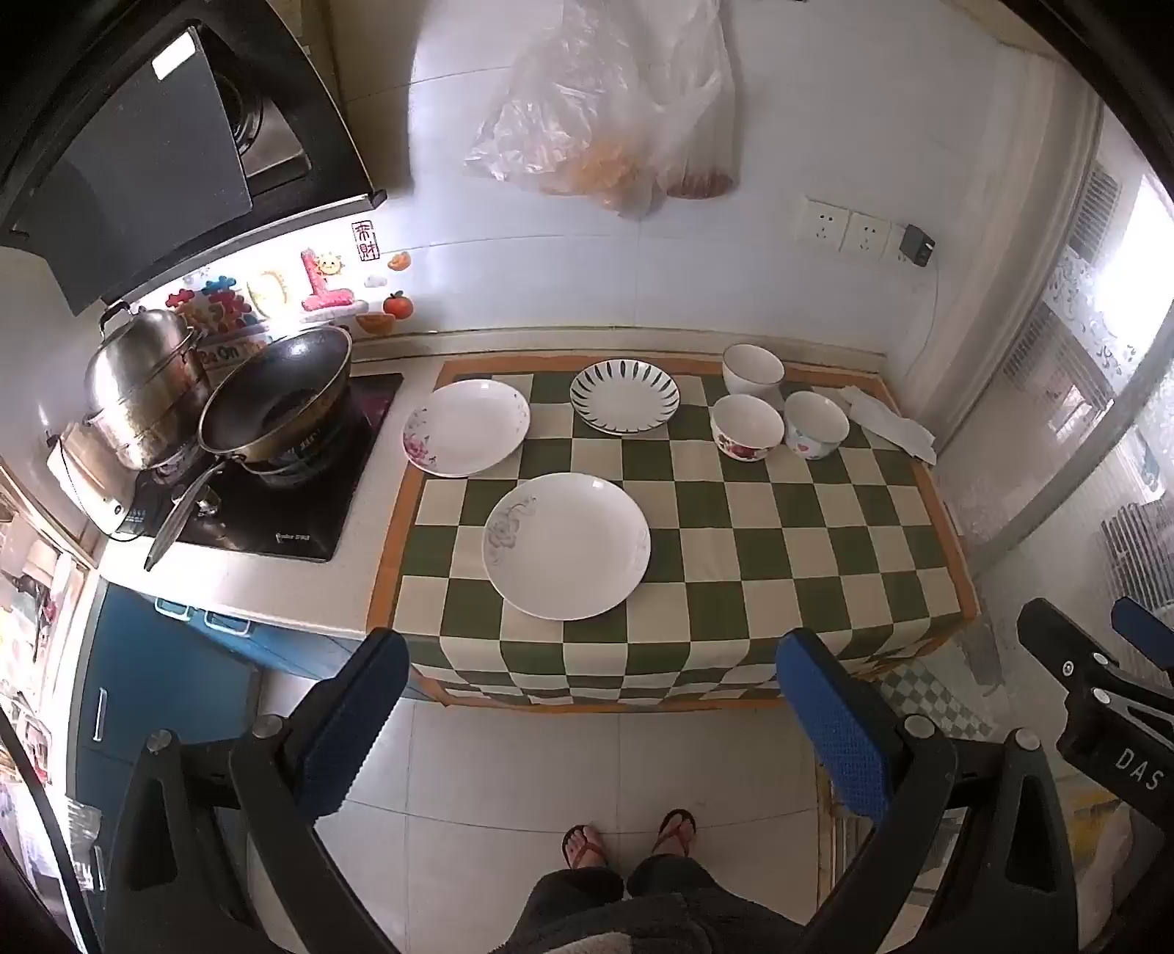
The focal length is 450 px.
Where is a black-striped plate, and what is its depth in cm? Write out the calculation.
Location: (623, 395)
Edges: (569, 397), (679, 397)
Apparent size = 679 - 569 = 110 px
Actual size ≈ 18.5 cm
Depth = focal length * actual size / apparent size = 450 * 18.5 / 110 = 75.7 cm
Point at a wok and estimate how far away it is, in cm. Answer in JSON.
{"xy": [279, 399], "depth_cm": 68.9}
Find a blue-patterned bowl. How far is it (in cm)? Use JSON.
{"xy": [814, 425], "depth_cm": 70.2}
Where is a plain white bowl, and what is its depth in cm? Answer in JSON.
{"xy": [752, 373], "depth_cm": 77.3}
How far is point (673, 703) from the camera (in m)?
0.776
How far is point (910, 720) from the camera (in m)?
0.065
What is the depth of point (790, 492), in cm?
65.7
